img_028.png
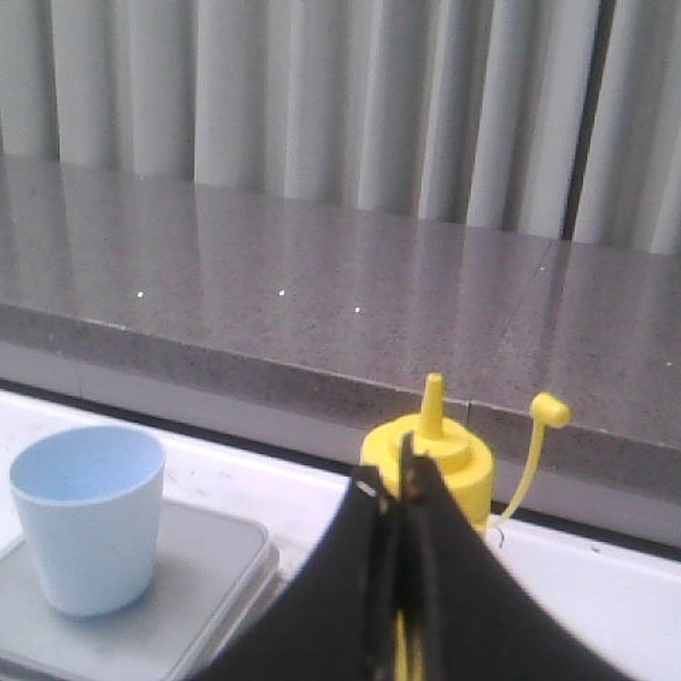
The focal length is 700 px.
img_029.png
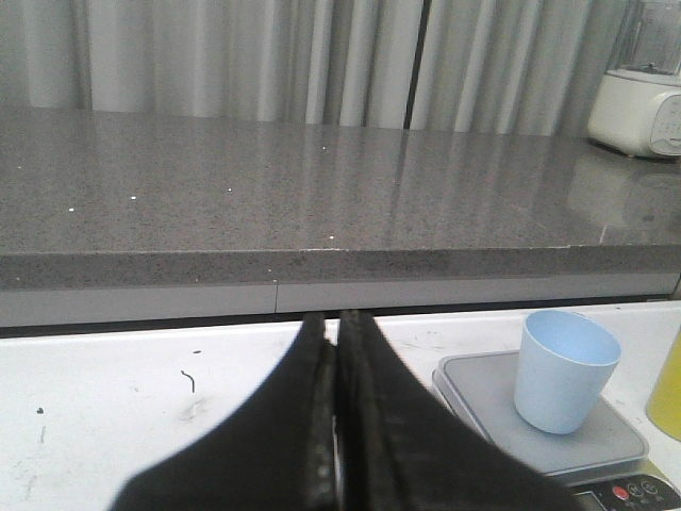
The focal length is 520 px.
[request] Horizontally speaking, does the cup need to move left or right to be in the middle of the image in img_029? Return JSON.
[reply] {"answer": "left"}
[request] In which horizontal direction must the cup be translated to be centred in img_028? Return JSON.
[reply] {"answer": "right"}
